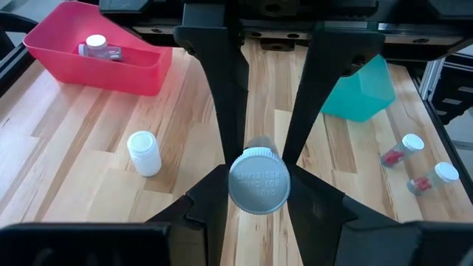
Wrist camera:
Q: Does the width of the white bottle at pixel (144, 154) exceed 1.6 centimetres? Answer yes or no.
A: yes
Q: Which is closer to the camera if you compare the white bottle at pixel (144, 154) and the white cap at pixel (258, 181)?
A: The white cap is closer.
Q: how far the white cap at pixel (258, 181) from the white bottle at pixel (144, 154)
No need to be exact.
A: Looks like 21 centimetres.
